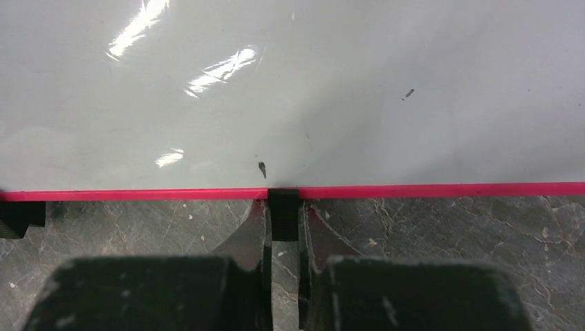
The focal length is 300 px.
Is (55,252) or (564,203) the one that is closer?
(564,203)

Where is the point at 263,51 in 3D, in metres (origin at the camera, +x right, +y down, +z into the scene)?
(-0.011, -0.046, 0.119)

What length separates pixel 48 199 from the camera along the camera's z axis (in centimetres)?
14.9

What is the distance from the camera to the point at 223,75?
123mm

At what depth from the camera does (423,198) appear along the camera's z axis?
0.149 metres

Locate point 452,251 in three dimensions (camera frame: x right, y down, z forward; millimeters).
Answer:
(80, 42, 146)

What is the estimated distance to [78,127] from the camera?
136mm

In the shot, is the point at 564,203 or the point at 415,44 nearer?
the point at 415,44

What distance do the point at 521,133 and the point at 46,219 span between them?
0.260 m

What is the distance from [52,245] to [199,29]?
168 mm

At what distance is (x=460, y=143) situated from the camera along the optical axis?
0.118m

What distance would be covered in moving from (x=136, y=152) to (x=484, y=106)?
14.8cm

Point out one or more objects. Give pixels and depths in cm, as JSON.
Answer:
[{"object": "small black clip", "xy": [283, 203], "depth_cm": 12.7}]

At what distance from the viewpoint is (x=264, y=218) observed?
0.352 feet

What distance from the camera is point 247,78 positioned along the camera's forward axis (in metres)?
0.122

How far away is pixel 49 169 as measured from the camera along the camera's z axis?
0.475 ft

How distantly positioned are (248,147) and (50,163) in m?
0.100
